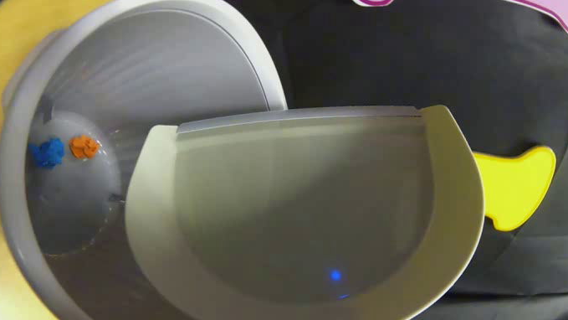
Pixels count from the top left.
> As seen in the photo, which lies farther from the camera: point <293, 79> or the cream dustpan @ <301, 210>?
Point <293, 79> is the more distant one.
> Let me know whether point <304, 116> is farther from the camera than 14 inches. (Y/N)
N.
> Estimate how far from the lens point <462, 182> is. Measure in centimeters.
I'd say 13.1 centimeters.
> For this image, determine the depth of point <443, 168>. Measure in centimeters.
Roughly 14.9 centimeters.
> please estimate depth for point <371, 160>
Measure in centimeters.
The camera is 16.5 centimeters from point <371, 160>.
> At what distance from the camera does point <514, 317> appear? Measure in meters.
It's about 0.415 meters away.
